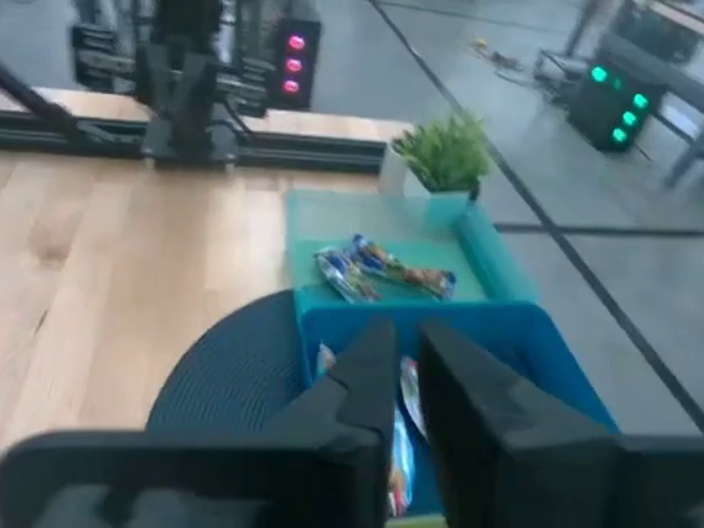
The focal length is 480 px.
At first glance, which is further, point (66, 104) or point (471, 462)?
point (66, 104)

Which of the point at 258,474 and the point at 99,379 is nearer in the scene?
the point at 258,474

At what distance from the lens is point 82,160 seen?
0.656m

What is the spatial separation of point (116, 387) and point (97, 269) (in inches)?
6.26

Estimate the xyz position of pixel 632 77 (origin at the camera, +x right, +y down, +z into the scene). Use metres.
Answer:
(2.140, -1.424, 3.525)

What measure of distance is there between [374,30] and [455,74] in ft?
3.552

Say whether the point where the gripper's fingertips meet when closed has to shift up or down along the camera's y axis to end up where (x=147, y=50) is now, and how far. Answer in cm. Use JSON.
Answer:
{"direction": "up", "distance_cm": 22.0}

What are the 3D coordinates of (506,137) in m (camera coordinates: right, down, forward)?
(1.150, -0.944, 3.482)

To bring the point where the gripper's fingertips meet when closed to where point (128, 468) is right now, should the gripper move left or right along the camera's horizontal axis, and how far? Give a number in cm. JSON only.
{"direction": "left", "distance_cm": 2.8}

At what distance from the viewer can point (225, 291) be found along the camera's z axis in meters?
0.529

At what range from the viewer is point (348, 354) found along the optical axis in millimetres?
83

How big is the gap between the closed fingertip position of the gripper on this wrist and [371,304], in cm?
34.7

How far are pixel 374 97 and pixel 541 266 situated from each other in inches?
74.64

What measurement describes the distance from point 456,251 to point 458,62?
180.40 inches

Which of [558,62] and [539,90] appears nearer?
[539,90]

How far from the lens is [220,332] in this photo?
1.580 feet

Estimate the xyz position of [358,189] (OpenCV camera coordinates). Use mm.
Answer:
(10, -115, 736)

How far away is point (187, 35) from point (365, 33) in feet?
15.719

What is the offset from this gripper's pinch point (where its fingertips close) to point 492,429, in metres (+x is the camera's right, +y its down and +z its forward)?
(0.006, 0.003, -0.049)

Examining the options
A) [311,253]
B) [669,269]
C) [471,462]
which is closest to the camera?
[471,462]

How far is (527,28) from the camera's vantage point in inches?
210.35

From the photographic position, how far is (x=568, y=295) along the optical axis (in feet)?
7.161

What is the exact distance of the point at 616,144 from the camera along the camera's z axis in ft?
12.244

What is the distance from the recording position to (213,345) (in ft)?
1.535

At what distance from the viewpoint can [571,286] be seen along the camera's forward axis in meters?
2.237

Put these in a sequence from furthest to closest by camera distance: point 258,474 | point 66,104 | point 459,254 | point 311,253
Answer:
point 66,104, point 459,254, point 311,253, point 258,474

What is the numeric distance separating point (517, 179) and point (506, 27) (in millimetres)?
3312
